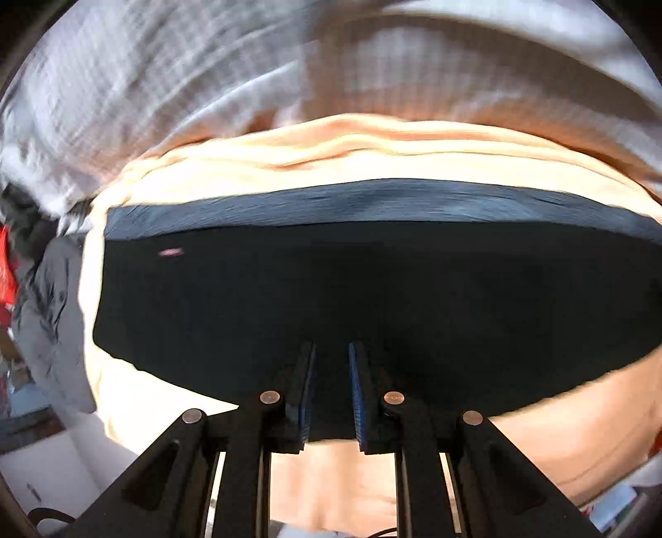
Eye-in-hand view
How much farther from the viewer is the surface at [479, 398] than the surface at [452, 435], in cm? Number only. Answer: 6.5
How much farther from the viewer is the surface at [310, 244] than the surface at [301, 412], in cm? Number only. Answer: 11.0
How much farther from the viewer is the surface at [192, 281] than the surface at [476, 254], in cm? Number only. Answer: 4.1
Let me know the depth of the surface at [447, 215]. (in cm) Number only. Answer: 16.6
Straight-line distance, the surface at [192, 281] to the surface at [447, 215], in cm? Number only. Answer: 21.1
